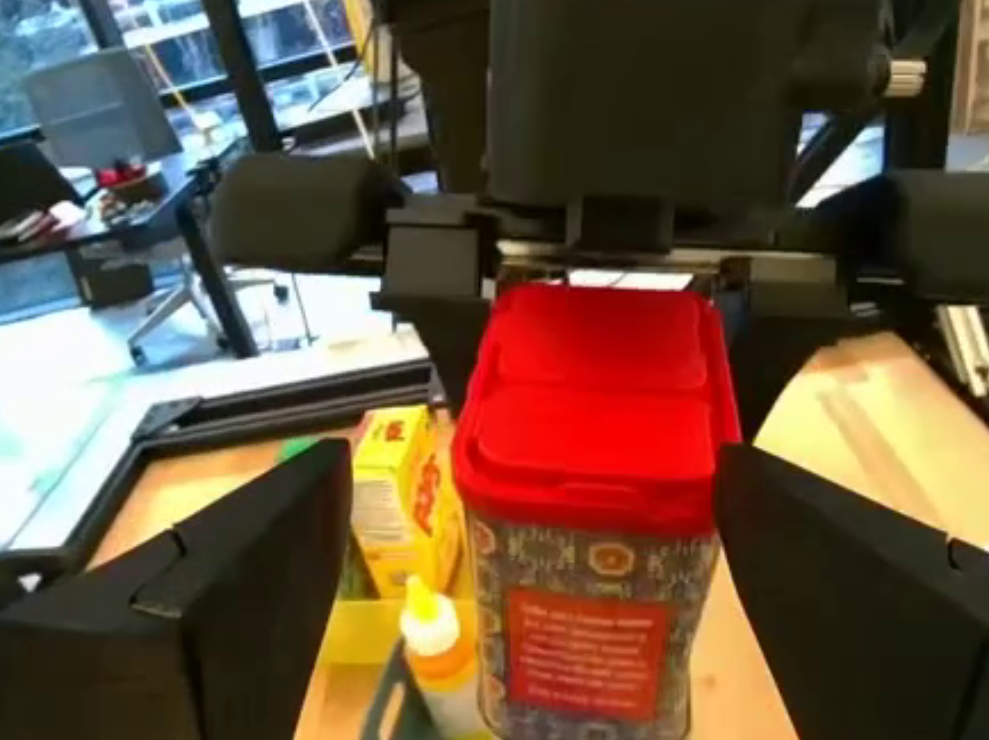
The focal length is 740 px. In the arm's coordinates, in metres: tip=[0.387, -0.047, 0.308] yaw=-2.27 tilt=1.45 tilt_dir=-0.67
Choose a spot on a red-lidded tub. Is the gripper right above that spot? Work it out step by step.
Red-lidded tub: pixel (600, 420)
Where the gripper would land: (539, 516)
Error right in the image ≈ 0.012 m
Error up in the image ≈ 0.014 m
Image right, in the arm's axes = (cos(yaw), sin(yaw)) = (cos(-2.27), sin(-2.27)) = (-0.644, -0.765)
Image up, in the arm's axes = (-sin(yaw), cos(yaw)) = (0.765, -0.644)
Move = error right * image right + error up * image up = 0.012 * (-0.644, -0.765) + 0.014 * (0.765, -0.644) = (0.003, -0.018) m
Goal = tip + move = (0.387, -0.047) + (0.003, -0.018) = (0.390, -0.065) m
Length of the move = sqrt(0.003^2 + (-0.018)^2) = 0.018 m
Lined up (within 0.02 m)? 0.018 < 0.02, so yes
